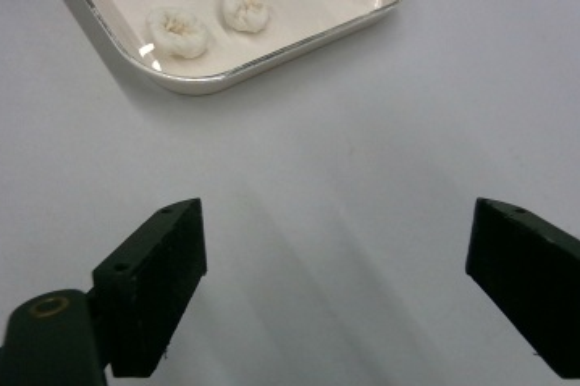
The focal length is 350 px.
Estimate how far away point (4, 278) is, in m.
0.109
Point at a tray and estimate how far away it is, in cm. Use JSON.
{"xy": [309, 21], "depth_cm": 17.3}
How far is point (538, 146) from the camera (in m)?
0.184
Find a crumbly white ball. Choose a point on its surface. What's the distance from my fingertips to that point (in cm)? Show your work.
Where the fingertips would meet: pixel (332, 214), depth ≈ 11.2 cm
Crumbly white ball: pixel (178, 29), depth ≈ 14.5 cm
Ahead = object depth − fingertip depth = 14.5 − 11.2 = 3.3 cm
Right of the fingertips ≈ -6.1 cm
Down from the fingertips ≈ -7.4 cm
Distance = √(ahead² + right² + down²) = √(3.3² + (-6.1)² + (-7.4)²) = 10.1 cm
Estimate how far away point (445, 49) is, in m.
0.193
